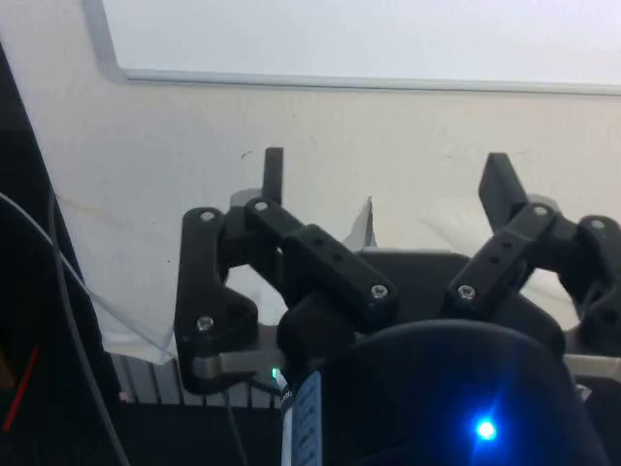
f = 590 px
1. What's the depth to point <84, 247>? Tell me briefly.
It's 764 millimeters away.
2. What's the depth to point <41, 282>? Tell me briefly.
It's 936 millimeters away.
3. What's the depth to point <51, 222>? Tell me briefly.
It's 698 millimeters away.
